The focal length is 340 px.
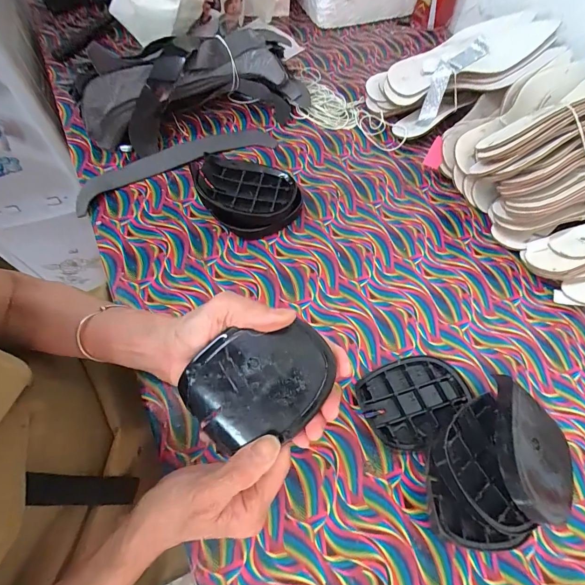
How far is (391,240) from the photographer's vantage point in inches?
18.08

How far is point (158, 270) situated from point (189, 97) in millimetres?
289

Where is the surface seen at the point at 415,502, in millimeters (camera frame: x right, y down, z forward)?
(115, 195, 317)

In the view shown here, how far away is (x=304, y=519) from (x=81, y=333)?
264mm

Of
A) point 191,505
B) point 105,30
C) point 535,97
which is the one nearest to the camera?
point 191,505

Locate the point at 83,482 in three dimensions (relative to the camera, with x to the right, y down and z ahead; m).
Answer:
(-0.205, 0.187, 0.343)

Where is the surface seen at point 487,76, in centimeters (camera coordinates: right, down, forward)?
(31.6, -35.0, 55.2)

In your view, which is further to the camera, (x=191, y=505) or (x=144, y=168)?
(x=144, y=168)

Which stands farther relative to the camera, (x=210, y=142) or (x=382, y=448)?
(x=210, y=142)

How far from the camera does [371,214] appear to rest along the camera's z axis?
0.481 meters

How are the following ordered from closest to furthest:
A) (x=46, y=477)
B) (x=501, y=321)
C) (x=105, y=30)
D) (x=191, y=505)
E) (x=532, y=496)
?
(x=191, y=505), (x=532, y=496), (x=46, y=477), (x=501, y=321), (x=105, y=30)

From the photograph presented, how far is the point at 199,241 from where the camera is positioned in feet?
1.474

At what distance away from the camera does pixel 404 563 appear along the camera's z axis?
299 mm

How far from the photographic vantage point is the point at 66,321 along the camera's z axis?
34.3 cm

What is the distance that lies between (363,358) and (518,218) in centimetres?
26.9

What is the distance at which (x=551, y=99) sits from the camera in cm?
50.3

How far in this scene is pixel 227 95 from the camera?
57.0 centimetres

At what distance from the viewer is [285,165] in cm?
51.4

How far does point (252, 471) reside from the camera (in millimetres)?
232

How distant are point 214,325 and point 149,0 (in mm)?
636

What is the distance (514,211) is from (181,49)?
0.503m

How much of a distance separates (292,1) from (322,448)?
3.067 ft
